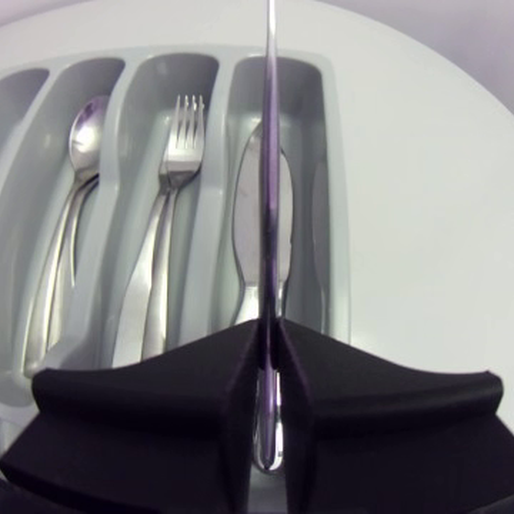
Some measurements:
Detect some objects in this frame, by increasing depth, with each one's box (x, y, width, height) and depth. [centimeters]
- silver spoon: [23, 96, 86, 281], 15.8 cm
- silver fork: [113, 96, 91, 271], 16.6 cm

